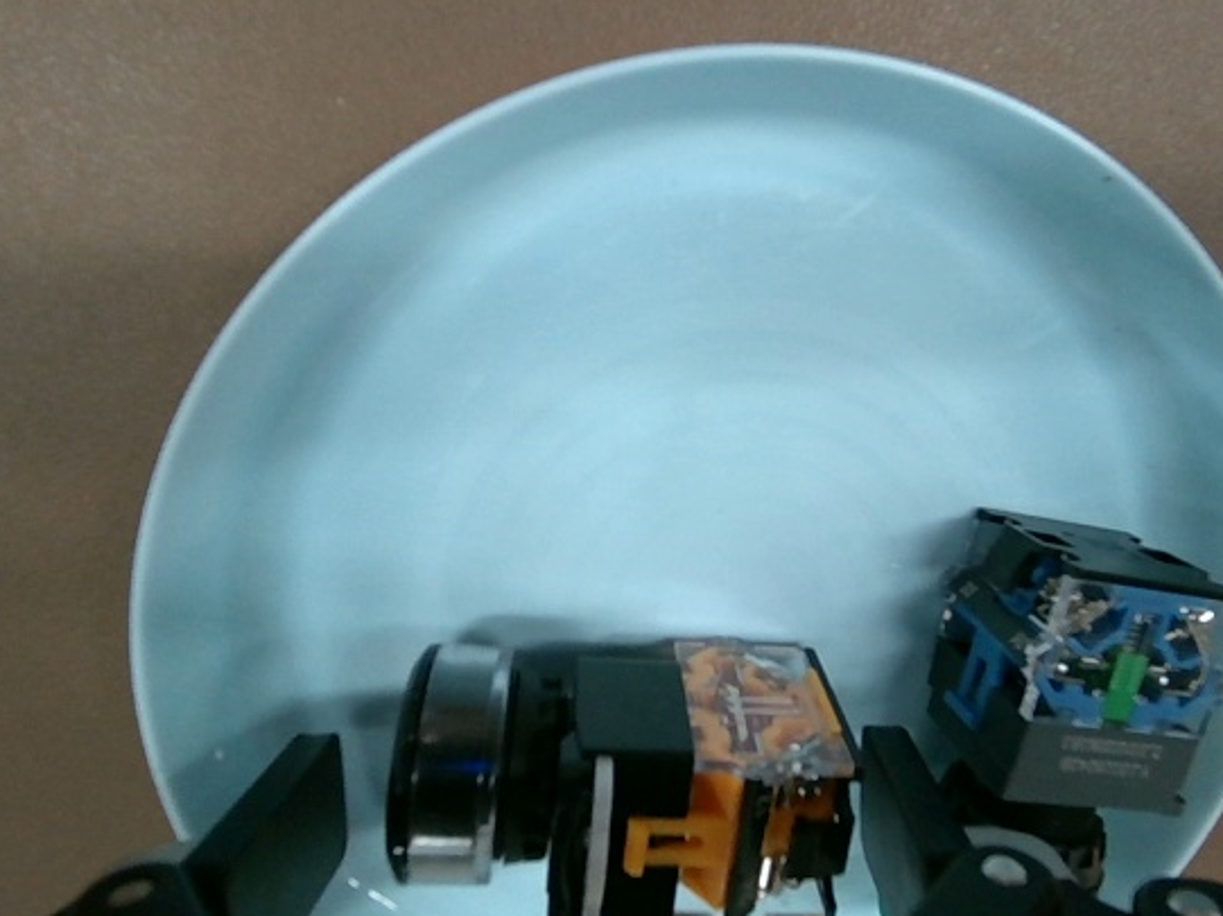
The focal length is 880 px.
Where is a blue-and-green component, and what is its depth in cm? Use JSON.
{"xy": [1088, 661], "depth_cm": 13.3}
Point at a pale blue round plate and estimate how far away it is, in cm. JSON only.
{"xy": [679, 365], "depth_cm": 14.3}
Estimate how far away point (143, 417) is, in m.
0.138
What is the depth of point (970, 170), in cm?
13.2
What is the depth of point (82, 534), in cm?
14.1
